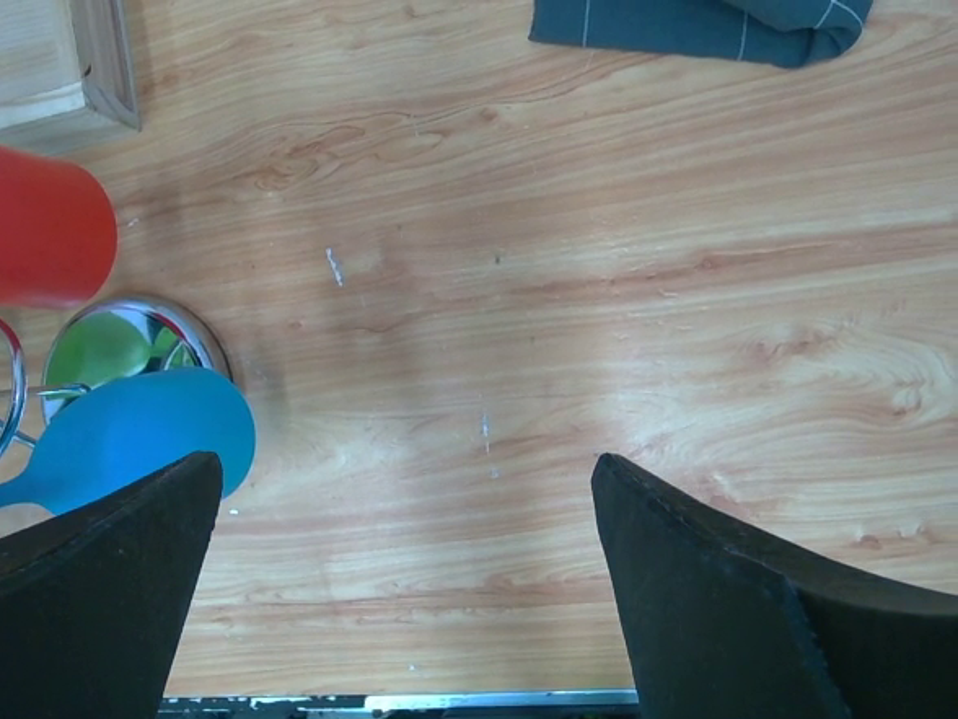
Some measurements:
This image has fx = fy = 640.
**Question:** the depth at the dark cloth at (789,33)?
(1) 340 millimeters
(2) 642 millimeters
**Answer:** (1)

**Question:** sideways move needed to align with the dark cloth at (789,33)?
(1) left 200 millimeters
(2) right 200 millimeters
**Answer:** (2)

